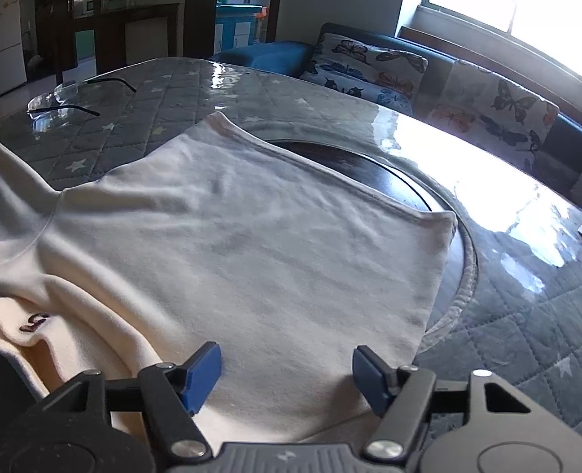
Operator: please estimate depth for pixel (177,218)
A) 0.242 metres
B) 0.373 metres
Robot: A) 0.242 metres
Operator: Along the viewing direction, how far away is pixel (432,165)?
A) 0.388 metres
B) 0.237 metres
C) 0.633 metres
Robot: A) 0.388 metres
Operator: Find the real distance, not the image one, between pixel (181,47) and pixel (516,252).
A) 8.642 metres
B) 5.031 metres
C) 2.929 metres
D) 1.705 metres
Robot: C) 2.929 metres
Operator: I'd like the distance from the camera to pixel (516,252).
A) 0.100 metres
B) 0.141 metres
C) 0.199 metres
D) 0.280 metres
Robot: D) 0.280 metres
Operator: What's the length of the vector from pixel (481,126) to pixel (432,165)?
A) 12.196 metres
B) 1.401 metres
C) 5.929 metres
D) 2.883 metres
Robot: B) 1.401 metres
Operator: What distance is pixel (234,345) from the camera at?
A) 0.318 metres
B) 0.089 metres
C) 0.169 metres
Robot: C) 0.169 metres
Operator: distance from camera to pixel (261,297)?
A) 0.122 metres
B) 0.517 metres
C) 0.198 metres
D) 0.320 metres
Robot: C) 0.198 metres
